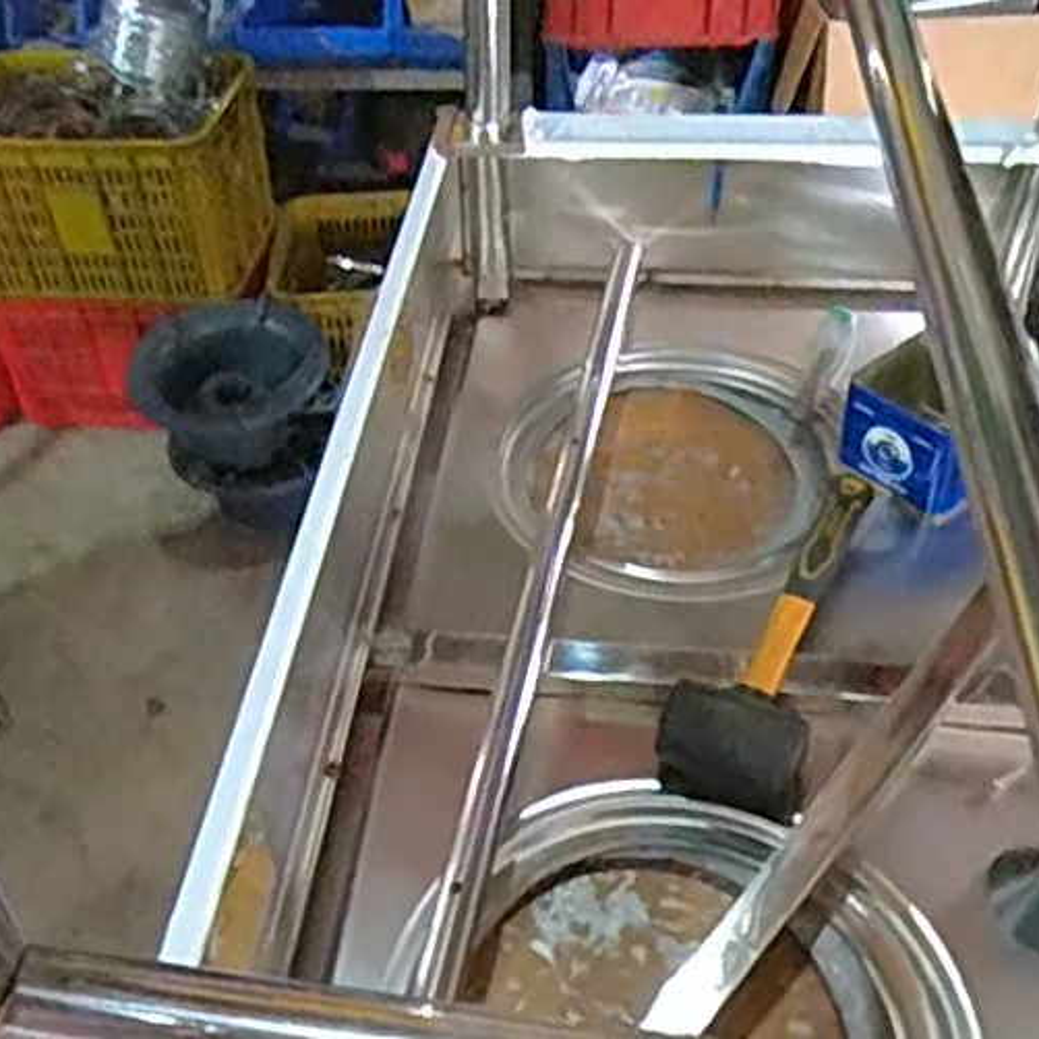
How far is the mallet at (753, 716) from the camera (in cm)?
96.0
